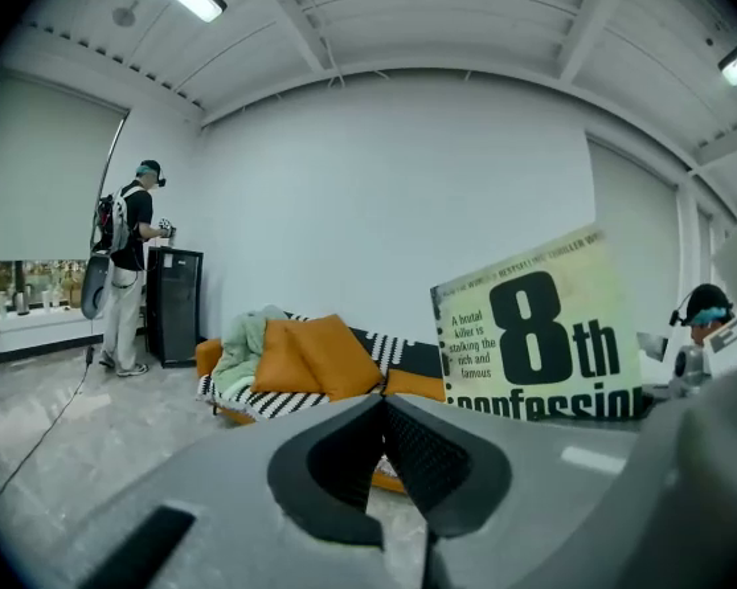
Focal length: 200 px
Camera-to-pixel (389,324) range, in m? Number only.
1.27

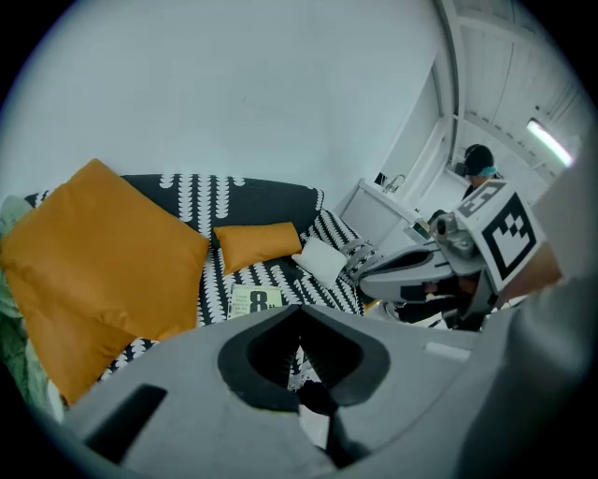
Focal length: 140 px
Camera-to-pixel (255,275) range, in m? Number only.
0.53

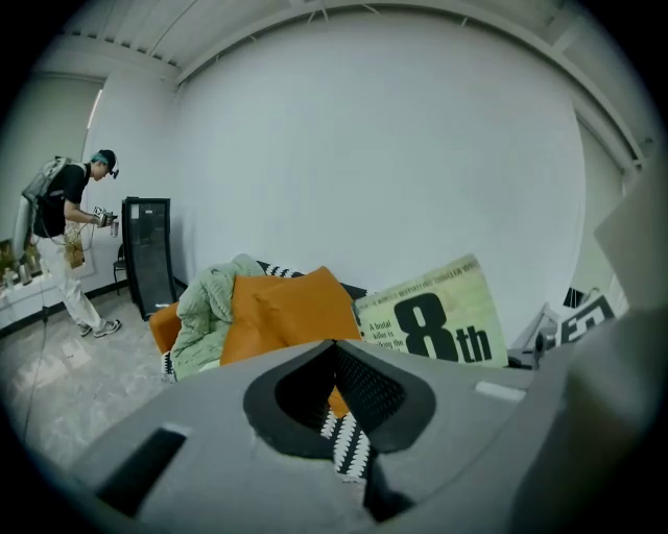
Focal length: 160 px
Camera-to-pixel (311,160) range, in m? Number only.
0.74

